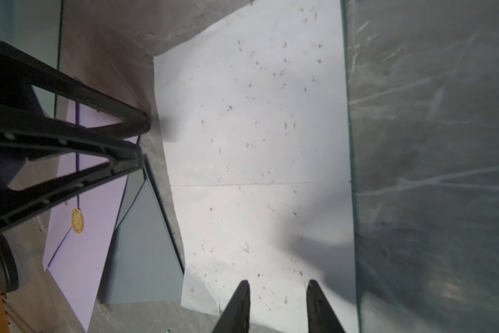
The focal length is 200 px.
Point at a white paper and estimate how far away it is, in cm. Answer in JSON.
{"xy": [251, 84], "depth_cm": 11.2}
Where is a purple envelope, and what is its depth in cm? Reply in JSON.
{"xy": [74, 252], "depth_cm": 21.3}
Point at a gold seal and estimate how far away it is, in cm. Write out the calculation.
Position in the image: (77, 214)
Edges: (77, 208), (77, 232)
Span in pixels = 232 − 208 = 24 px
Physical span ≈ 2.4 cm
Depth = focal length × physical span / span in pixels = 200 × 2.4 / 24 = 20.0 cm
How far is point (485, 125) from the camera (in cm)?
7.3
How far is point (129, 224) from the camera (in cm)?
18.1
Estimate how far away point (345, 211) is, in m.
0.10
